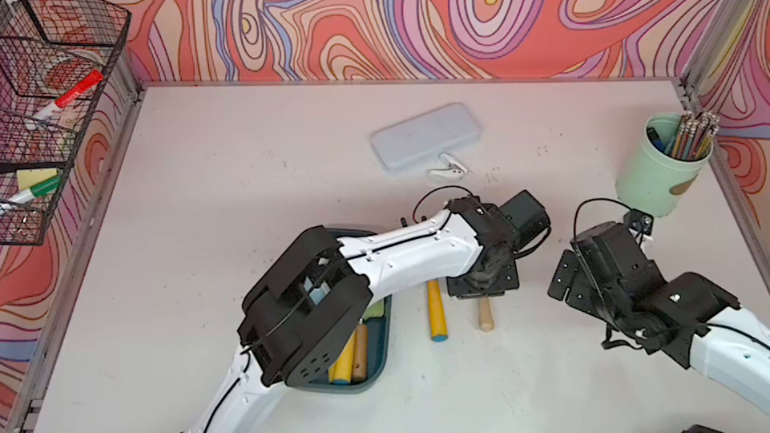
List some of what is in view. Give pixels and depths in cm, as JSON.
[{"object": "blue rake yellow handle", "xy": [439, 332], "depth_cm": 87.7}, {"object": "teal storage box", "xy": [376, 340], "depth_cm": 88.0}, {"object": "green pencil cup", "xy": [655, 181], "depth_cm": 94.7}, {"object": "coloured pencils bunch", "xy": [692, 139], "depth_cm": 92.5}, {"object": "yellow handled tool in box", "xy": [343, 370], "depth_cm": 81.7}, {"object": "white pencil case", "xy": [417, 139], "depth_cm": 112.4}]
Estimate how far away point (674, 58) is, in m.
1.239
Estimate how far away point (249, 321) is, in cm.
56.7
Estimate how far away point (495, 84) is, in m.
1.268
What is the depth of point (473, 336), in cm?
89.1
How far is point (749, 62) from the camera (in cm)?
109.1
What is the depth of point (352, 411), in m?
0.838
